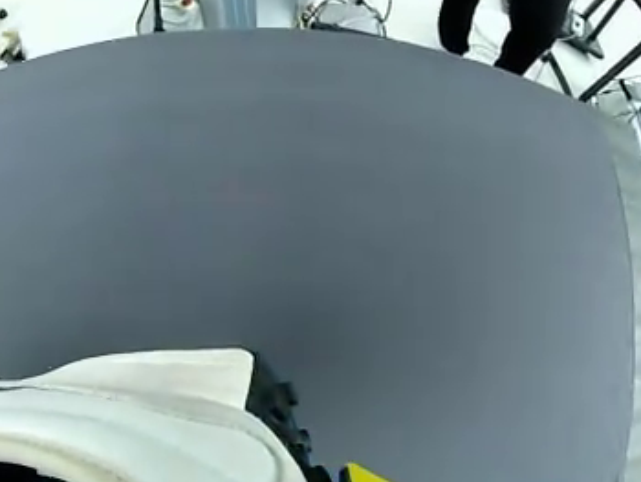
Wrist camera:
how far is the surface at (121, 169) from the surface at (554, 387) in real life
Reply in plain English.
A straight line from the surface at (554, 387) to the surface at (121, 169) would be 60.9 cm long.
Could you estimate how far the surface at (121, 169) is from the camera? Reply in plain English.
The z-distance from the camera to the surface at (121, 169) is 42.8 cm.
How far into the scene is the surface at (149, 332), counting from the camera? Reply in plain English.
The surface at (149, 332) has a depth from the camera of 37.7 cm.
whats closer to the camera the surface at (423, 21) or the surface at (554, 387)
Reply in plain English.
Between the surface at (554, 387) and the surface at (423, 21), the nearer to the camera turns out to be the surface at (554, 387).
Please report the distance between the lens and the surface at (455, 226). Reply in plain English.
From where the picture was taken, the surface at (455, 226) is about 45.0 cm away.
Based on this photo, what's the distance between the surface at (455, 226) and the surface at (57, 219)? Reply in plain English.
The actual distance between the surface at (455, 226) and the surface at (57, 219) is close to 48.7 cm.
